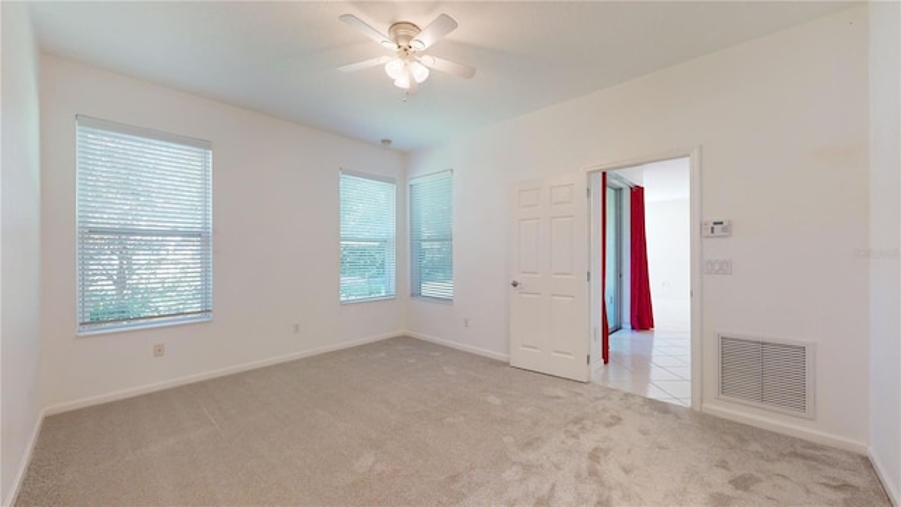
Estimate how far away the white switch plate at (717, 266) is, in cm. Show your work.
Opposite edges: (703, 266), (732, 266)
True size ≈ 22.5 cm
Apparent size = 732 − 703 = 29 px
Focal length ≈ 360 px
Distance from the camera = focal length × true size / apparent size = 360 × 22.5 / 29 = 279.3 cm
